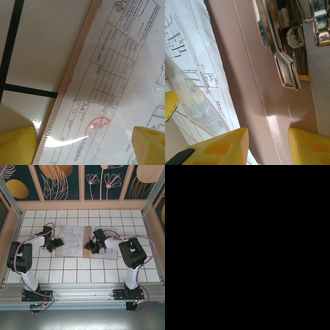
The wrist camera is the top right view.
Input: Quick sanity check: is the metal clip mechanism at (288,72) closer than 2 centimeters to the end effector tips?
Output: No.
